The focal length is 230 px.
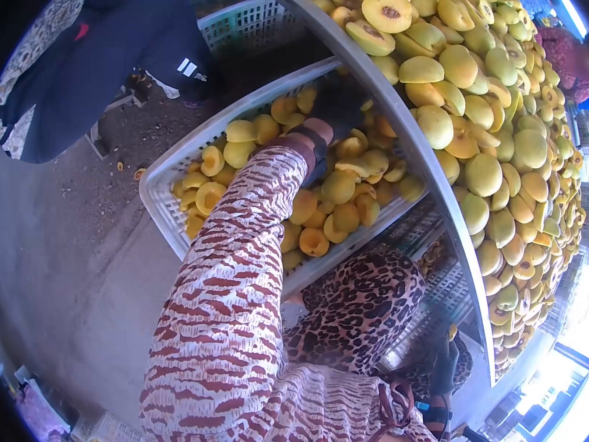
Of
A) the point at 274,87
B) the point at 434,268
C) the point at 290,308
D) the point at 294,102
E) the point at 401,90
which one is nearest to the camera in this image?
the point at 401,90

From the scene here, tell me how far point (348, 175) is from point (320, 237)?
140 mm

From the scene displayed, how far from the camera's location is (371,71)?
214 millimetres

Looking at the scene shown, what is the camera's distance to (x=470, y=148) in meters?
0.245

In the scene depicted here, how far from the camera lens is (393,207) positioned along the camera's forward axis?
0.448 metres

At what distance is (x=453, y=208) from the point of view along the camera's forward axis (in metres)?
0.256

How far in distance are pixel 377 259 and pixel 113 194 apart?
0.803m

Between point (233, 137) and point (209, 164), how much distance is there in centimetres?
8.7

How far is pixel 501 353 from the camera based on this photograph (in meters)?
0.355

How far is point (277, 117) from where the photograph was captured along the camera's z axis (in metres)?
0.413

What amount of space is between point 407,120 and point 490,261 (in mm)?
286

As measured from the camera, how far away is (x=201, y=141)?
39.3 cm

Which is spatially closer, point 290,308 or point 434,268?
point 290,308

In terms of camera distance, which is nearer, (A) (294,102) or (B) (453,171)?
(B) (453,171)

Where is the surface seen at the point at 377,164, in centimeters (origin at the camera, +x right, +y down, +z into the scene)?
(16.0, -11.2, 41.1)

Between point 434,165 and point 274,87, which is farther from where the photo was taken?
point 274,87

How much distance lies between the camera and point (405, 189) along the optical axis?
1.427 feet

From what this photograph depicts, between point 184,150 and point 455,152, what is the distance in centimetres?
45.0

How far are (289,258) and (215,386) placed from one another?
39.2 centimetres

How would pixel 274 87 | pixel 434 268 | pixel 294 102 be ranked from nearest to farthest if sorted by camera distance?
pixel 274 87 → pixel 294 102 → pixel 434 268

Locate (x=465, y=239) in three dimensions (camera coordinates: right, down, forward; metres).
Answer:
(0.255, 0.026, 0.266)

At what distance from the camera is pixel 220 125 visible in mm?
384

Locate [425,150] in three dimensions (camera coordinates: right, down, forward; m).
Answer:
(0.161, -0.089, 0.239)
